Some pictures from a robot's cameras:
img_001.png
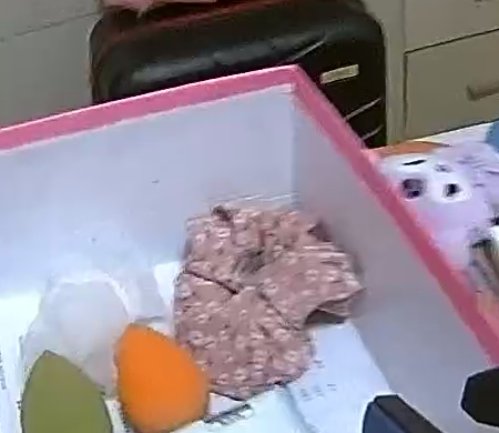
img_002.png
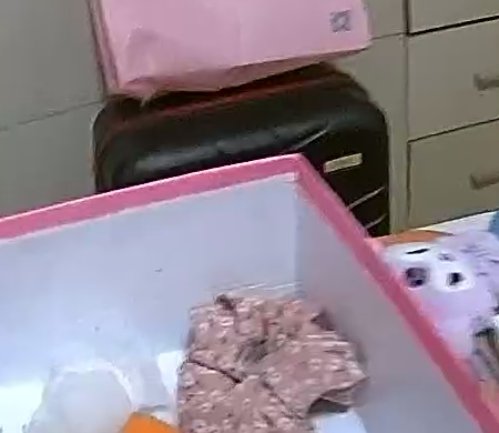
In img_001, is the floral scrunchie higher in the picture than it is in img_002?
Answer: yes
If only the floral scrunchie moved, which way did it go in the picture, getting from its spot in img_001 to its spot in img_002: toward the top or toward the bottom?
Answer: toward the bottom
